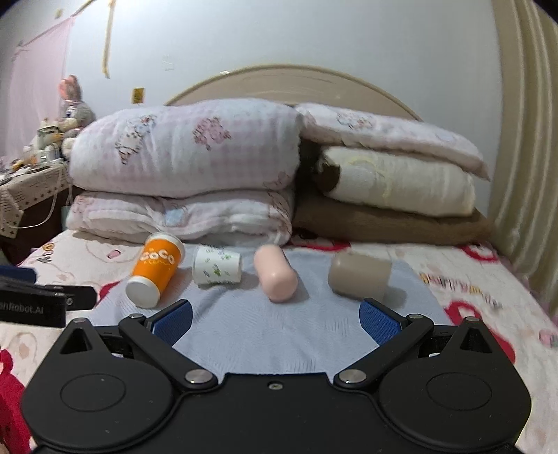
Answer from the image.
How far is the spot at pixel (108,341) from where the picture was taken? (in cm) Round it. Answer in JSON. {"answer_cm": 7}
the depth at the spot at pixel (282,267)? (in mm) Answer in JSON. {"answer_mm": 436}
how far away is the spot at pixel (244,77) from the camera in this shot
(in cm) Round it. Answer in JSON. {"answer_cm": 93}
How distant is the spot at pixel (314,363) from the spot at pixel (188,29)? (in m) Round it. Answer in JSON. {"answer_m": 1.43}
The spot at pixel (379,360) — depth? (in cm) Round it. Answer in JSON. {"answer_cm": 6}
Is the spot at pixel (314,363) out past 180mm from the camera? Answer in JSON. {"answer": true}
